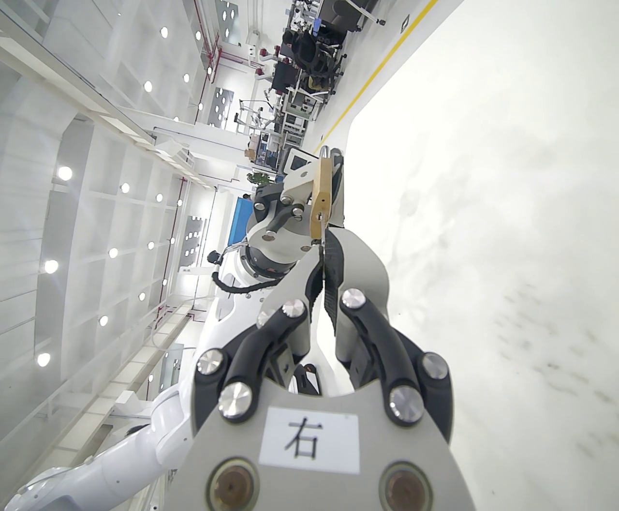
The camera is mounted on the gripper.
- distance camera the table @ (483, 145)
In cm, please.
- Around 21.4 centimeters.
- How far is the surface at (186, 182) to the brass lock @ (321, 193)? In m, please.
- Around 6.690 meters.
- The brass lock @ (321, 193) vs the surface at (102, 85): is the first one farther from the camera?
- No.
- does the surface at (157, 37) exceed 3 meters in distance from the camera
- Yes.
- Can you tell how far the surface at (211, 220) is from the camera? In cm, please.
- Around 578.4 centimeters.
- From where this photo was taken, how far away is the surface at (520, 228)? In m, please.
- Around 0.171 meters.
